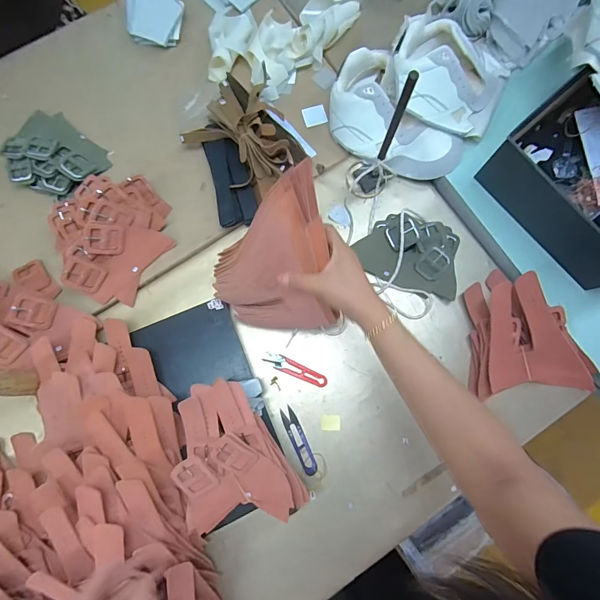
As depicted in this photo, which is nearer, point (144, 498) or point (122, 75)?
point (144, 498)

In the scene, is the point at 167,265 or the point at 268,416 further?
the point at 167,265

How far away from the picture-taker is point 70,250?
52.7 centimetres

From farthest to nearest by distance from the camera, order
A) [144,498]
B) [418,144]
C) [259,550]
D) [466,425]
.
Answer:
[418,144] → [259,550] → [144,498] → [466,425]

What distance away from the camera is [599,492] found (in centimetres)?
114.0

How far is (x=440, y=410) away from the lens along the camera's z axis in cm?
36.8

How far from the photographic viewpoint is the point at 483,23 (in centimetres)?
60.7

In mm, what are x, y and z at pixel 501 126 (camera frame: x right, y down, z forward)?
(328, -283, 582)

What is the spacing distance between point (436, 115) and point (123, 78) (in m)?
0.562

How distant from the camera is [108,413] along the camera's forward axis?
1.480 feet

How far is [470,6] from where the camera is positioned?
0.579 m

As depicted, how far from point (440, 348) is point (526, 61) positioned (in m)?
0.502

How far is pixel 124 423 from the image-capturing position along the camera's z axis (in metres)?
0.455

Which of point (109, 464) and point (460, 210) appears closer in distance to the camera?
point (109, 464)

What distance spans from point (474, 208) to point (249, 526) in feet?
1.911

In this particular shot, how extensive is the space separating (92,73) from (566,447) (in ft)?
5.451

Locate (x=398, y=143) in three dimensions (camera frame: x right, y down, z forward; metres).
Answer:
(0.160, -0.253, 0.579)

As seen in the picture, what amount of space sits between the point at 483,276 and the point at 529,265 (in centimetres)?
6.4

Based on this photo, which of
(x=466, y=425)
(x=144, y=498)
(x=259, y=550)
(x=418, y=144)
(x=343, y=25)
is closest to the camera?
(x=466, y=425)

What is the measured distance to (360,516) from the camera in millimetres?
501

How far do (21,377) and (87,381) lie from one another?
10.5cm

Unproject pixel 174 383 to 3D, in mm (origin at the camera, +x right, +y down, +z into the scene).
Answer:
(-181, 120, 515)

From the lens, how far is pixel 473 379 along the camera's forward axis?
20.89 inches
